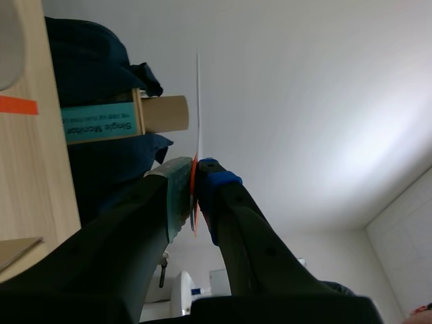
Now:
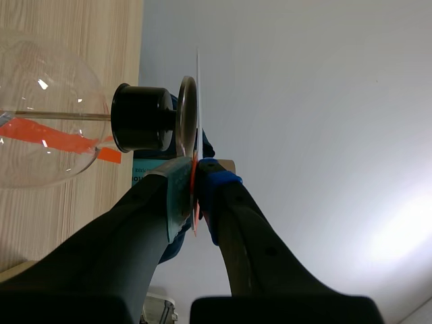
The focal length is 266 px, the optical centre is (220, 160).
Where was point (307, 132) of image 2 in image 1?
[268, 54]
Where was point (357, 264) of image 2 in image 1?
[328, 181]
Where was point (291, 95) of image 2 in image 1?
[247, 12]
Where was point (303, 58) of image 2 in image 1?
out of view
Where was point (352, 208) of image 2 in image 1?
[321, 129]
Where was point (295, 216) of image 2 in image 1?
[266, 144]
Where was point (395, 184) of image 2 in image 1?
[361, 99]
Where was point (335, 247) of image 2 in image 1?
[307, 169]
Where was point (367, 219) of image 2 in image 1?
[336, 138]
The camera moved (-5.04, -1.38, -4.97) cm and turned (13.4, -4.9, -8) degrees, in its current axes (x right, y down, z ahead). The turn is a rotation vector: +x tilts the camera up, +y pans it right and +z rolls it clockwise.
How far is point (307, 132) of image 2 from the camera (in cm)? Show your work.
Same point in image 1: (268, 54)
Lens distortion: small
Without the rotation = (268, 54) rotated by (-13.4, 4.9, 8) degrees = (298, 128)
Parallax in x = 298 - 307 = -9 px, too small to triangulate
Depth by eye ≈ 109.1 cm
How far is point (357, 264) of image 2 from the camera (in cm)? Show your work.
Same point in image 1: (328, 181)
Lens distortion: small
Without the rotation = (328, 181) rotated by (-13.4, 4.9, 8) degrees = (354, 266)
Parallax in x = 354 - 357 = -3 px, too small to triangulate
Depth by eye ≈ 167.1 cm
